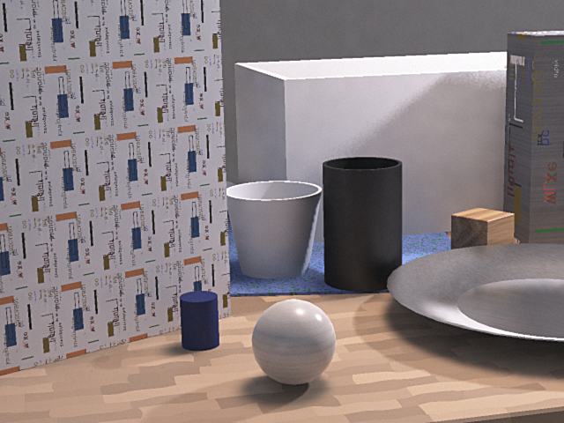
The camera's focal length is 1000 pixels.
Prompt: Is it the case that the block at (x=481, y=228) lies farther from the camera than the cylinder at (x=199, y=321)?
A. No B. Yes
Response: B. Yes

Prompt: dist the block at (x=481, y=228) to the cup at (x=273, y=226)?
A. 41.8 cm B. 87.7 cm C. 19.9 cm D. 184.0 cm
Response: C. 19.9 cm

Prompt: I'd like the distance from the camera to the mug at (x=362, y=222).
A. 85.5 cm B. 145.7 cm C. 248.3 cm
Response: A. 85.5 cm

Prompt: Is the cup at (x=273, y=226) more than 41 cm from where the picture was taken?
A. No B. Yes
Response: B. Yes

Prompt: How far does the camera sit from the spot at pixel (x=134, y=149)?
A. 164.4 cm B. 74.0 cm C. 110.3 cm
Response: B. 74.0 cm

Prompt: How far away does the spot at pixel (x=46, y=92) sit from the point where this was shot?
A. 222.6 cm B. 124.0 cm C. 69.1 cm D. 38.5 cm
Response: C. 69.1 cm

